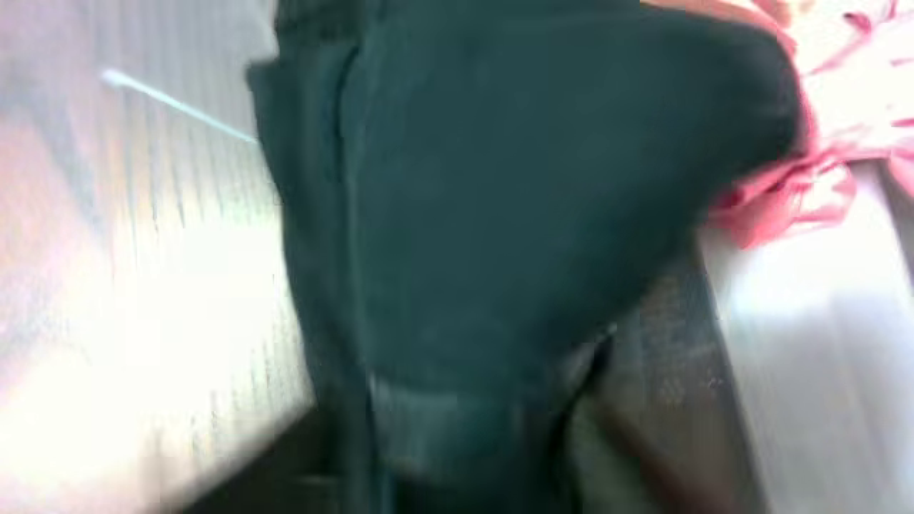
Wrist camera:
The end effector points straight at the cloth seen at column 843, row 143 after shifting 11.4cm right and 4.5cm up.
To be in line with the black garment seen at column 461, row 269, the fingertips should slide 0.2cm right.
Along where the gripper points, the separation between its tips and the black garment seen at column 461, row 269 is 1.1cm.
Per the wrist feed, pointing the jaws at the black garment seen at column 461, row 269 needs a move up.
